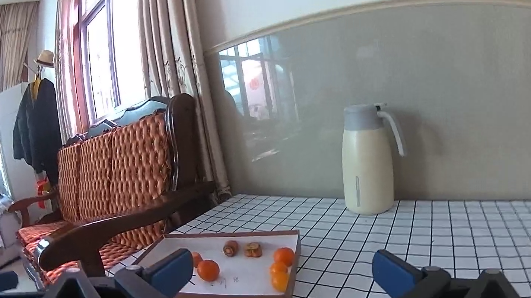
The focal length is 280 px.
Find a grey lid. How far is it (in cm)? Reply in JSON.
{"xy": [359, 117], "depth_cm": 62.9}
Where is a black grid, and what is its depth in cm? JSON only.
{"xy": [493, 240], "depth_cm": 44.4}
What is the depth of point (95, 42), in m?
1.506
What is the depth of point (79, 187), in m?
1.365
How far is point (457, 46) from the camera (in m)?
0.558
